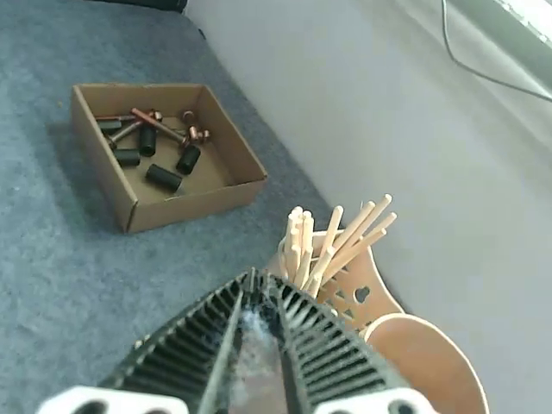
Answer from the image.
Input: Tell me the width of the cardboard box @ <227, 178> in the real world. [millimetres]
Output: 156 millimetres
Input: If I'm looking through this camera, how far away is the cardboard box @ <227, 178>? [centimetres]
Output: 45.6 centimetres
